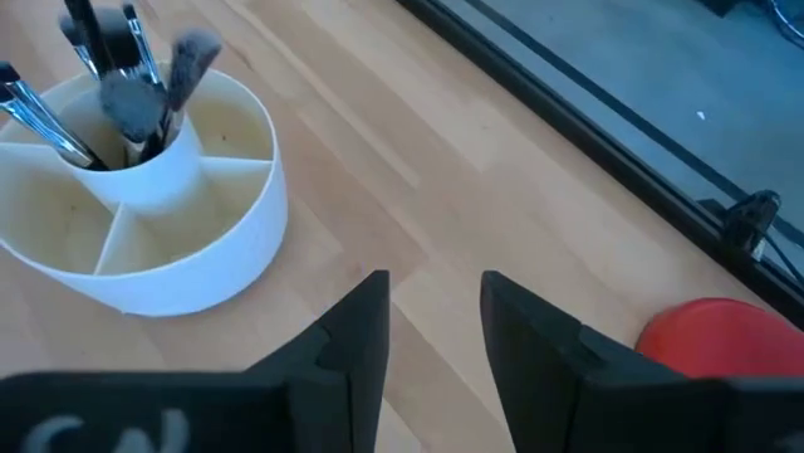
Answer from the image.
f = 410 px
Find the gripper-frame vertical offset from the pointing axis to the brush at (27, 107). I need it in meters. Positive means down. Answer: -0.042
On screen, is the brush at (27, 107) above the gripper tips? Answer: yes
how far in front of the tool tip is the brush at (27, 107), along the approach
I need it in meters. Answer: 0.094
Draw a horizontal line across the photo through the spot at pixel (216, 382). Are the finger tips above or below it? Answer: above
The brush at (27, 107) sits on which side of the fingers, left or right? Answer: left
